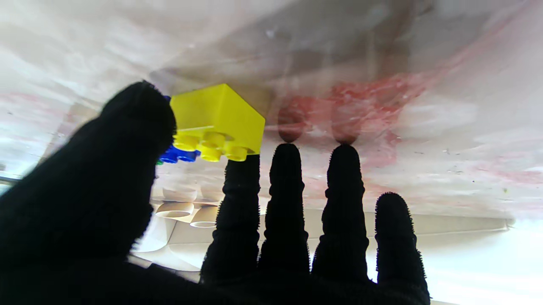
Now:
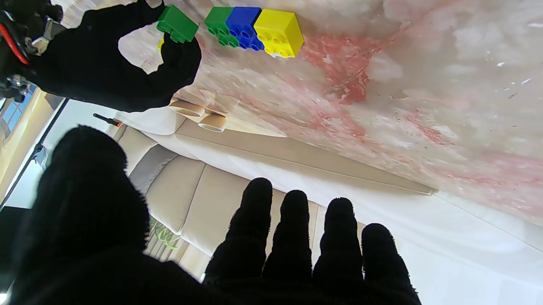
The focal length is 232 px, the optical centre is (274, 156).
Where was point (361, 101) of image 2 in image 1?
[388, 165]
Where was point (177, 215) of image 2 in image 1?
out of view
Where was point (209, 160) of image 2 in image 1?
hidden
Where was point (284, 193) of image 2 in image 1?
hidden
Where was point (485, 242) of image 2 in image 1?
out of view
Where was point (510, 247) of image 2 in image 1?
out of view
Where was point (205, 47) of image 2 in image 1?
hidden
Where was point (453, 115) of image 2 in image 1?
out of view
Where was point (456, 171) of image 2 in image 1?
out of view
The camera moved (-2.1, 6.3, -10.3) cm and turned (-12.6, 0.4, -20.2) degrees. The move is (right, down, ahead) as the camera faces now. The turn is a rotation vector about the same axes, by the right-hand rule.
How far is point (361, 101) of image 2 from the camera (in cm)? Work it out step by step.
In image 1: (388, 165)
Lens distortion: small
Corrected for the turn = (388, 165) rotated by (12.6, -0.4, 20.2) degrees = (384, 153)
Shift in y = 153 - 101 = 52 px
Pixels from centre = 153 - 156 = -3 px
Depth = (focal length × move down - pixels from centre × move ahead) / shift = (232 × 6.3 - (-3) × (-10.3)) / 52 = (1461.6 - 30.9) / 52 = 1430.7 / 52 = 27.5 cm
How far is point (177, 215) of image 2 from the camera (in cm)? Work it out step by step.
In image 1: out of view, so can't triangulate
Depth ≈ 68.4 cm
